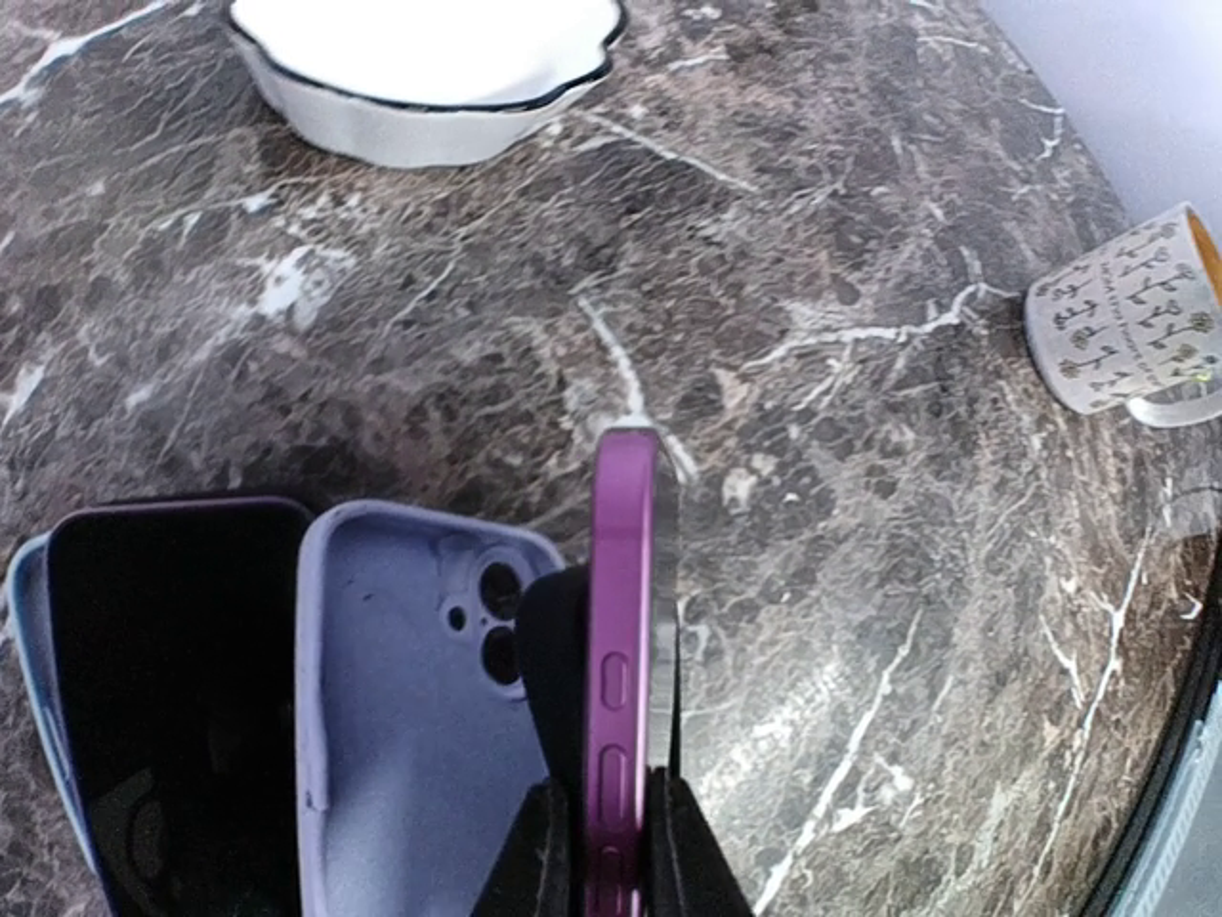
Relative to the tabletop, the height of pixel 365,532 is 1.1 inches.
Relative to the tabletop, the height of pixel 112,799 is 1.2 inches.
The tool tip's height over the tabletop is 3.5 inches.
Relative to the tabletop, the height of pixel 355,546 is 1.1 inches.
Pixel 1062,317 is 1.2 inches above the tabletop.
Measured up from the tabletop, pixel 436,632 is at 0.7 inches.
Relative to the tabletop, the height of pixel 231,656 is 1.1 inches.
